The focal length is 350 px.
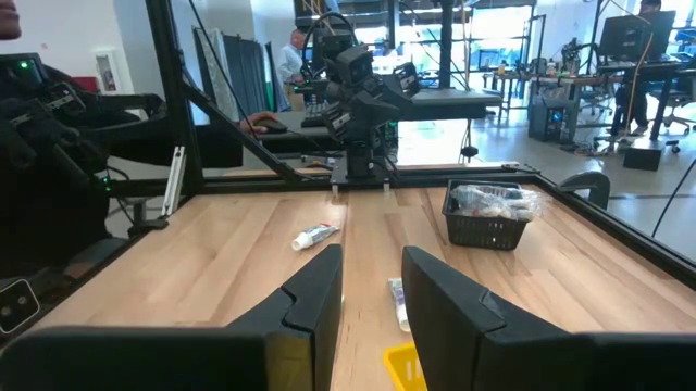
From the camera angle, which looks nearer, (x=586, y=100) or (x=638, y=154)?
(x=638, y=154)

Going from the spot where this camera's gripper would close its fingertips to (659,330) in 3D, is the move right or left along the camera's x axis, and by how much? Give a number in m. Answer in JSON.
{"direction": "right", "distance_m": 0.286}

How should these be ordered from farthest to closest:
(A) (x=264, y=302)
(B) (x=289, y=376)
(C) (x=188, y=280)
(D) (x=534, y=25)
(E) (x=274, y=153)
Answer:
1. (D) (x=534, y=25)
2. (E) (x=274, y=153)
3. (C) (x=188, y=280)
4. (A) (x=264, y=302)
5. (B) (x=289, y=376)

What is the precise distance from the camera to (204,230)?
0.585 meters

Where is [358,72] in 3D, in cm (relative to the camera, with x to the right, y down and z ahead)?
(2.1, -20.4, 57.3)

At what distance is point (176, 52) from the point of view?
66.3 cm

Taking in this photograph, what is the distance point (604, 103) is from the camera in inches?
165.77

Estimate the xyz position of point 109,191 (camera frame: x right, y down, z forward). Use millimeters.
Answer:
(-516, -14, 768)

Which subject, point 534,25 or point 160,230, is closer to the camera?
point 160,230

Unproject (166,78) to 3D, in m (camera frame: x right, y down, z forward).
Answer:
(-0.342, -0.229, 0.675)

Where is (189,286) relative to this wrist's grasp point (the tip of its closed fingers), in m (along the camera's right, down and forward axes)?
(-0.202, 0.091, 0.325)

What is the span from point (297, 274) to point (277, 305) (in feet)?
0.052

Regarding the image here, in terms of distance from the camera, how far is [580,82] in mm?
3776

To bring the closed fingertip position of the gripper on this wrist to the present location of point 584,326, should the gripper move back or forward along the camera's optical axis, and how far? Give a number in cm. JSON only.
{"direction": "forward", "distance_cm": 23.1}

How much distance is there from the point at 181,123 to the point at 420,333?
0.734 metres

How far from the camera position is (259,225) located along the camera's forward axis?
0.600 metres

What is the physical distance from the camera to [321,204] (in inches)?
26.58

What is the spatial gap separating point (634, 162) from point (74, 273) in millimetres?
4422

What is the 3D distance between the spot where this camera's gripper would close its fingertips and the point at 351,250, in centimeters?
39.9

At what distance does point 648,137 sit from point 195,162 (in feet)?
16.089

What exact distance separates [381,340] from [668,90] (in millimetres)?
4823

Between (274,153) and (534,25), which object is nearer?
(274,153)

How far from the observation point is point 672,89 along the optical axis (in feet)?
12.525

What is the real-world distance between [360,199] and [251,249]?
0.820 feet

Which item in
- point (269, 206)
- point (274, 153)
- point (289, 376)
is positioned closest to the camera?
point (289, 376)

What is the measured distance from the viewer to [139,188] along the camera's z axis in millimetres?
765

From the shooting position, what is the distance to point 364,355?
31.9cm
